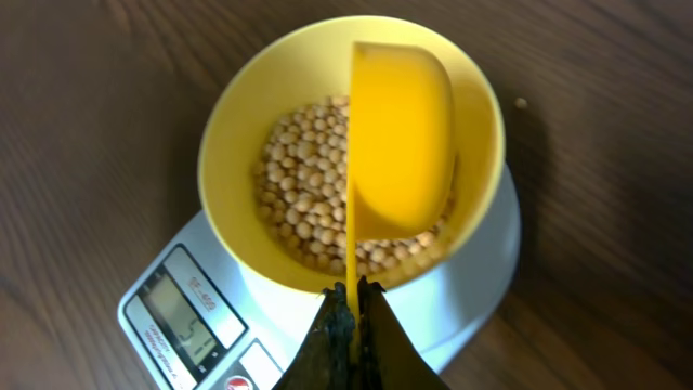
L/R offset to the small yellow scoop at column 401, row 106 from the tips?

right by 0.6 in

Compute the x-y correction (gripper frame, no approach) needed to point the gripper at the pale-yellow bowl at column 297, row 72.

left by 0.9 in / up by 2.1 in

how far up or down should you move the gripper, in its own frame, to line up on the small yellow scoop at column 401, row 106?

up by 2.1 in

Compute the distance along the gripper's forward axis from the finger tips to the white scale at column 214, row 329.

around 2.7 in

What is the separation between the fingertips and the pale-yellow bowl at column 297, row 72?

around 4.7 in

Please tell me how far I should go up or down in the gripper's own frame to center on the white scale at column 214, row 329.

down by 2.9 in

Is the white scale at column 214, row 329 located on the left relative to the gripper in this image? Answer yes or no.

yes

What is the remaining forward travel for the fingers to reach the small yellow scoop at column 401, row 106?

around 0.6 in

